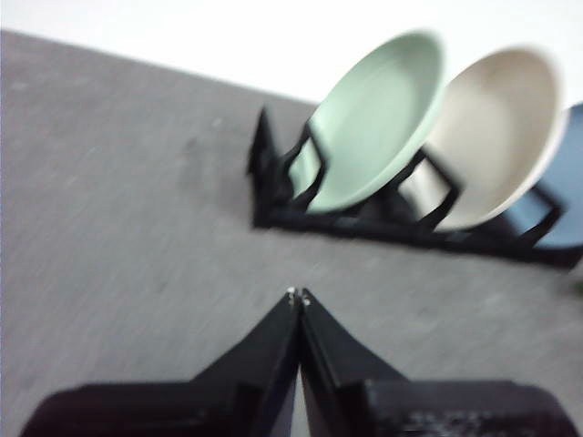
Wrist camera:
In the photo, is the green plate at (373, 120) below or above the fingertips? Above
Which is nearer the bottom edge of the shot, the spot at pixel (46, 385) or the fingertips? The spot at pixel (46, 385)
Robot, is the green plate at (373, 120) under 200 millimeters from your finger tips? No
